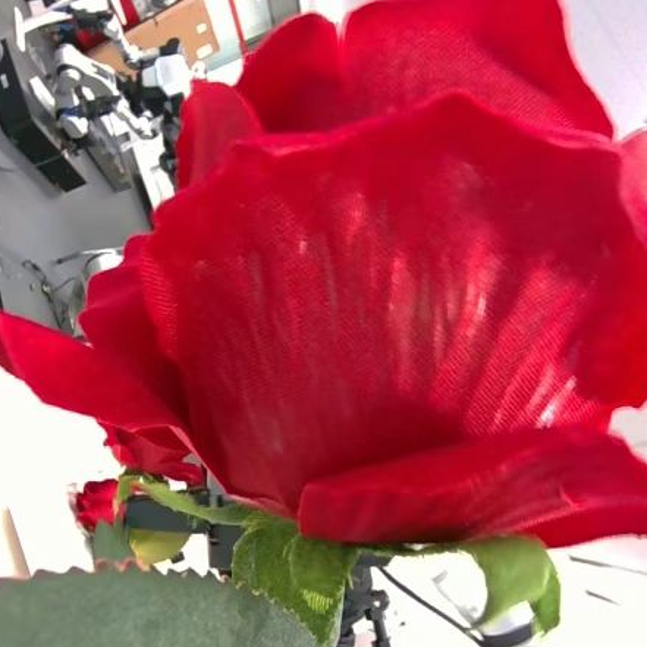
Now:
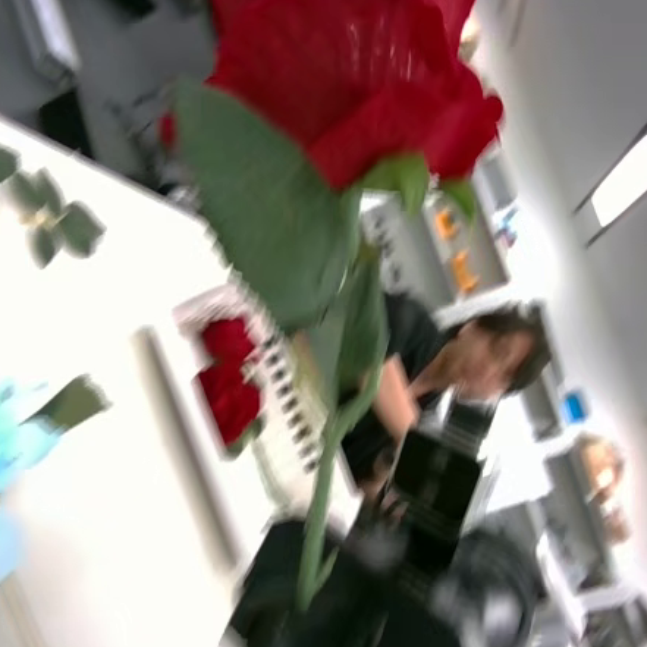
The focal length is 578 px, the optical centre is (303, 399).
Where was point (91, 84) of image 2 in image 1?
[11, 244]
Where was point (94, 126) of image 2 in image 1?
[7, 282]
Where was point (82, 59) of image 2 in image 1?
out of view
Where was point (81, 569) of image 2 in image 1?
out of view
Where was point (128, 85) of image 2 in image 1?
[50, 246]
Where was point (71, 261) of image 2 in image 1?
out of view
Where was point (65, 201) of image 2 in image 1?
out of view
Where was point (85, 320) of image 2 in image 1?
out of view
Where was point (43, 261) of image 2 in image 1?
out of view
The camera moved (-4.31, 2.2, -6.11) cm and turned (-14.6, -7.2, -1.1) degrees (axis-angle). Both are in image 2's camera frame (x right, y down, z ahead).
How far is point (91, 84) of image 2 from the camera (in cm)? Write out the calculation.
Match in image 1: (11, 244)
Lens distortion: small
Without the rotation = (11, 244) rotated by (14.6, 7.2, 1.1) degrees = (76, 79)
Shift in x = 76 - 91 = -15 px
Pixels from centre = 76 - 303 = -227 px
Depth = (focal length * move right - pixels from centre * move ahead) / shift = (578 * (-4.31) - (-227) * (-6.11)) / (-15) = (-2491.18 - 1386.97) / (-15) = -3878.15 / (-15) = 258.5 cm
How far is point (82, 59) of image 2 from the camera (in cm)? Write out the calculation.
Match in image 1: out of view, so can't triangulate
Estimated depth ≈ 258.7 cm
